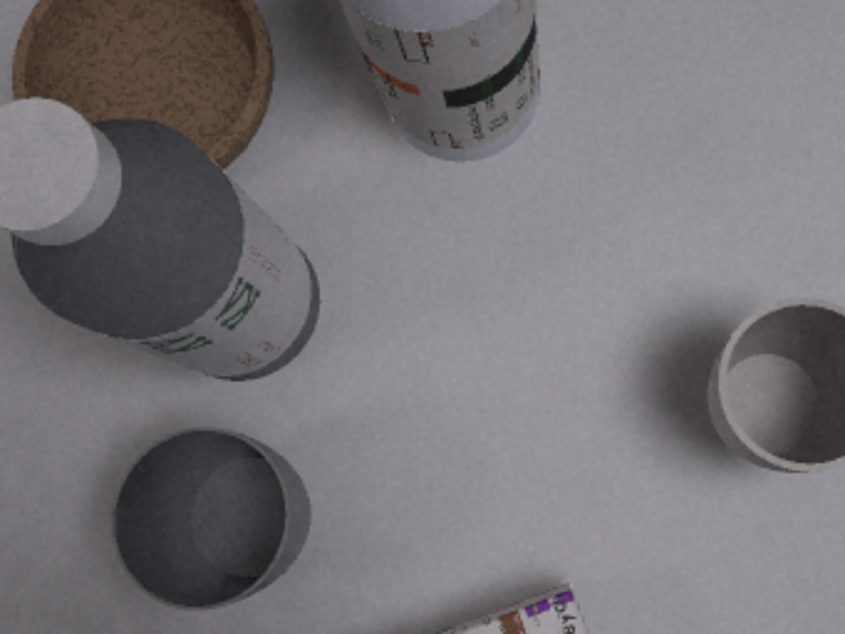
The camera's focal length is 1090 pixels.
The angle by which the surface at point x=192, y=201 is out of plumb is 26°.
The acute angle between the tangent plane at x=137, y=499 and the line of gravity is 2°.
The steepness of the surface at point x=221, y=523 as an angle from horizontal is 0°.
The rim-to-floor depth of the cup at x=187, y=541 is 51 mm.
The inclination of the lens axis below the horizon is 77°.
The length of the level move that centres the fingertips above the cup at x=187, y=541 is 111 mm.
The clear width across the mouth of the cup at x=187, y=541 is 51 mm.
